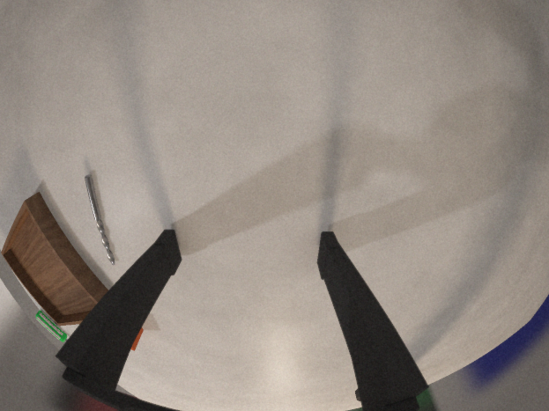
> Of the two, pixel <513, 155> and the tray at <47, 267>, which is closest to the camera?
Should be pixel <513, 155>.
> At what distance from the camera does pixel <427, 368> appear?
Roughly 11.6 inches.
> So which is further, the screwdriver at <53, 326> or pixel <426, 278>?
The screwdriver at <53, 326>.
